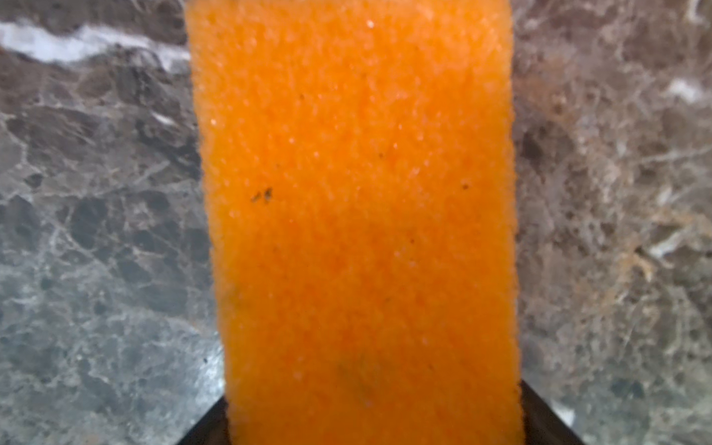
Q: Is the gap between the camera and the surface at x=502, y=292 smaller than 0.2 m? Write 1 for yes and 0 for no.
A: 1
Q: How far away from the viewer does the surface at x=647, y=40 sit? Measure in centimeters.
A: 8.5 cm.
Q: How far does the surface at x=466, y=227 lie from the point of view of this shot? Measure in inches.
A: 2.8 in.
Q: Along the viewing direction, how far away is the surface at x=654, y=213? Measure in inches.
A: 3.6 in.
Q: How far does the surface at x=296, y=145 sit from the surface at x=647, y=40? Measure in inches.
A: 3.9 in.
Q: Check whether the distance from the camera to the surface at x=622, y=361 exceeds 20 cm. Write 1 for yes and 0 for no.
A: 0
